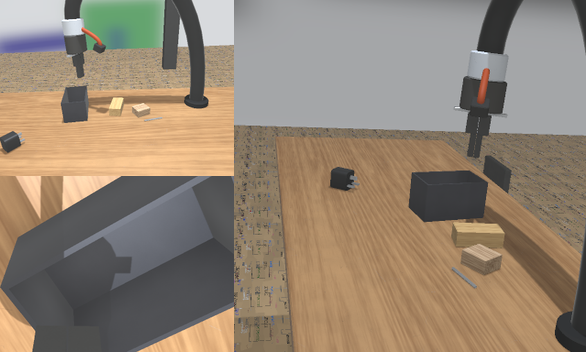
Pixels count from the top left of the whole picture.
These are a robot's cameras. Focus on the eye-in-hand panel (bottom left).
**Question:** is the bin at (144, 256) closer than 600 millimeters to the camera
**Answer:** Yes

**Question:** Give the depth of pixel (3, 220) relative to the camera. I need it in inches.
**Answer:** 9.1 inches

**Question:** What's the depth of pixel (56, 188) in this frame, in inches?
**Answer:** 9.0 inches

